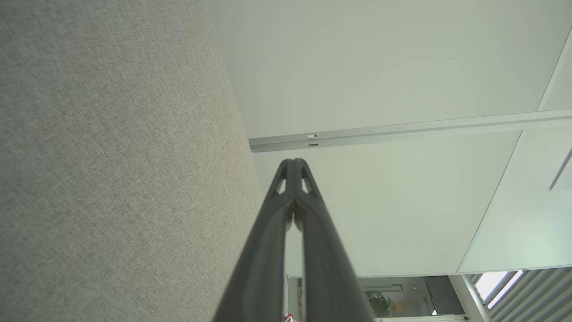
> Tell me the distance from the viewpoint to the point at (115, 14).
6.1 inches
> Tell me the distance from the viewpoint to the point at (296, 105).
26.2 inches
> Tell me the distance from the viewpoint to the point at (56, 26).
4.5 inches
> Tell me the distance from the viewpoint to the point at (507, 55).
20.6 inches
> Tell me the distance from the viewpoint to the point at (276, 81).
24.7 inches
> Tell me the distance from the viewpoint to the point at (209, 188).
10.4 inches
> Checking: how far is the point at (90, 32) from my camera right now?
5.3 inches
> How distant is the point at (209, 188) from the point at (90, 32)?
7.1 inches
